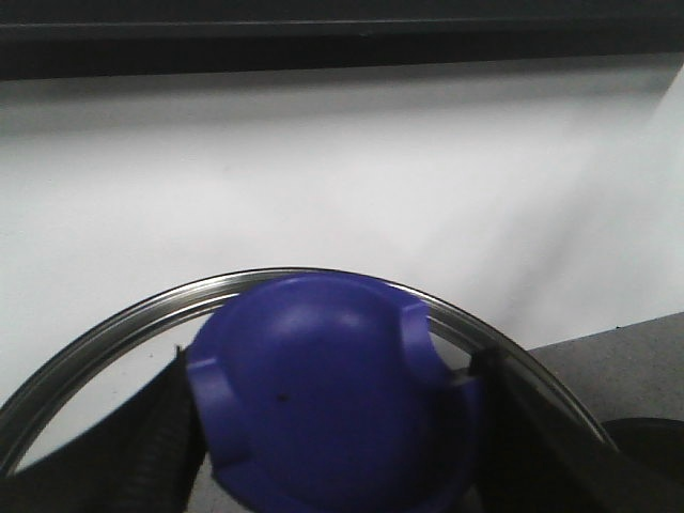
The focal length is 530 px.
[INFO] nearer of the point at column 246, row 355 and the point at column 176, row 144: The point at column 246, row 355
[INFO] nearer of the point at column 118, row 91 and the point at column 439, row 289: The point at column 118, row 91
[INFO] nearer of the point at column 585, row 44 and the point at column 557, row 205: The point at column 585, row 44
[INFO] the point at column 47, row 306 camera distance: 330 millimeters
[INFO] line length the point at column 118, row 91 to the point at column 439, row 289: 286 millimeters
